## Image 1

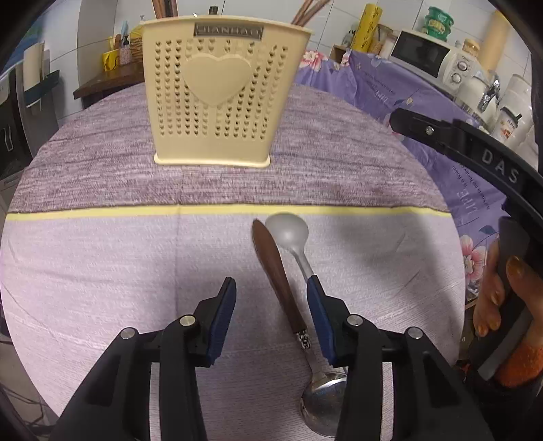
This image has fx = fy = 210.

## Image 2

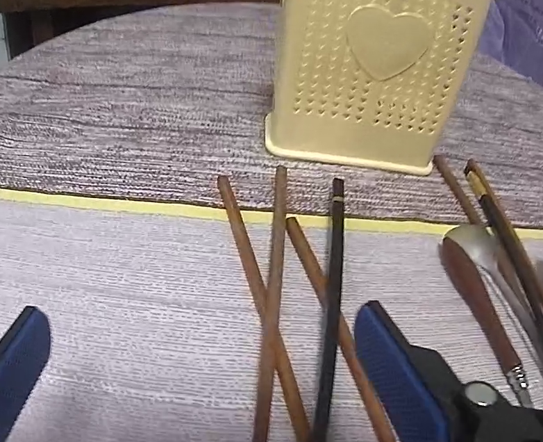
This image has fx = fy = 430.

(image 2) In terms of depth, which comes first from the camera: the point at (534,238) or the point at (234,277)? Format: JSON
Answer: {"result": "point at (234,277)"}
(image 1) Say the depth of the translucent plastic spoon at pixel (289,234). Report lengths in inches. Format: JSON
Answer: {"result_in": 7.0}
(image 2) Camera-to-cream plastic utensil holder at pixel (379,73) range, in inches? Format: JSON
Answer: {"result_in": 10.3}
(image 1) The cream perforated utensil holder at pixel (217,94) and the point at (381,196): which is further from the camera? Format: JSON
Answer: {"result": "point at (381,196)"}
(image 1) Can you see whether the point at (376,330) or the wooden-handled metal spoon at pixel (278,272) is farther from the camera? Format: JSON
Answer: {"result": "wooden-handled metal spoon at pixel (278,272)"}
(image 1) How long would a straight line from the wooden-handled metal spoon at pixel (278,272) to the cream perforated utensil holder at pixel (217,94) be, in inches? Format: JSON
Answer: {"result_in": 6.1}
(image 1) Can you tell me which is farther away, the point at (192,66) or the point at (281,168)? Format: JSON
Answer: {"result": "point at (281,168)"}
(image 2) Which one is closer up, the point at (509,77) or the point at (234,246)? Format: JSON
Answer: {"result": "point at (234,246)"}
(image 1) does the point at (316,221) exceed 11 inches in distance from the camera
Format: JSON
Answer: {"result": false}
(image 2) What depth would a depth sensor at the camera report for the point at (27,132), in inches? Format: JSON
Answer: {"result_in": 11.2}
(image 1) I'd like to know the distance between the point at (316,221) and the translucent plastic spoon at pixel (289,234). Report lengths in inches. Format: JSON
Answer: {"result_in": 1.4}
